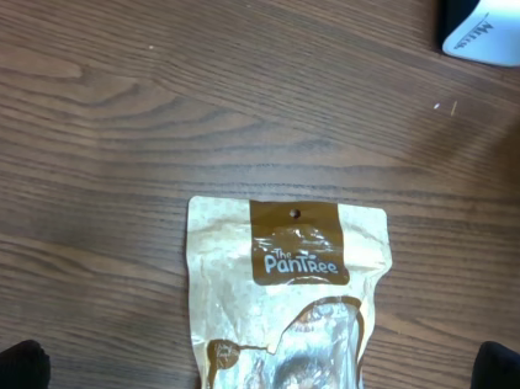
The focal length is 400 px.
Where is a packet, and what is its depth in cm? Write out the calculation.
Position in the image: (291, 259)
Endpoints: (190, 320), (373, 320)
Span in the image = 373 - 190 = 183 px
Physical span ≈ 14.1 cm
Depth = focal length · physical span / span in the image = 400 · 14.1 / 183 = 30.8 cm
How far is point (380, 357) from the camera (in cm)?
31.5
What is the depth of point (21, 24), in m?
0.267
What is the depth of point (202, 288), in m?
0.275
